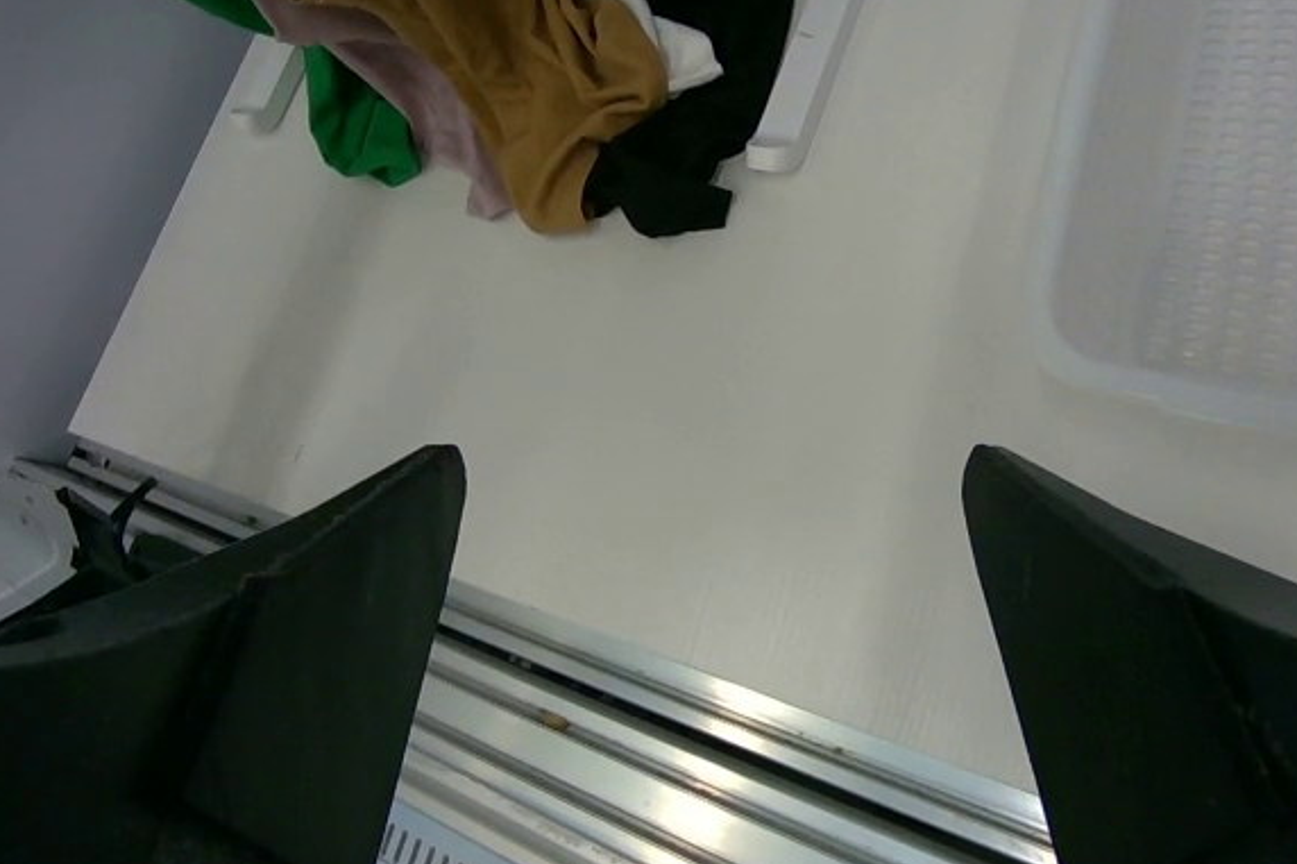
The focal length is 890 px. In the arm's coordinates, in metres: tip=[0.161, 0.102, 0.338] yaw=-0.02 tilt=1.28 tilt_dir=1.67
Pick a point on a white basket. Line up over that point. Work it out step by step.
White basket: at (1239, 243)
Going straight down, the gripper lands at: (989, 620)
Gap right in the image ~ 0.144 m
Gap up in the image ~ 0.172 m
Image right, in the arm's axes = (cos(yaw), sin(yaw)) = (cos(-0.02), sin(-0.02)) = (1.000, -0.020)
Image up, in the arm's axes = (-sin(yaw), cos(yaw)) = (0.020, 1.000)
Move = gap right * image right + gap up * image up = 0.144 * (1.000, -0.020) + 0.172 * (0.020, 1.000) = (0.147, 0.169) m
New position = tip + move = (0.161, 0.102) + (0.147, 0.169) = (0.308, 0.271) m
Distance to move = sqrt(0.147**2 + 0.169**2) = 0.224 m
Lined up before moving (within 0.02 m)? 0.224 >= 0.02, so no
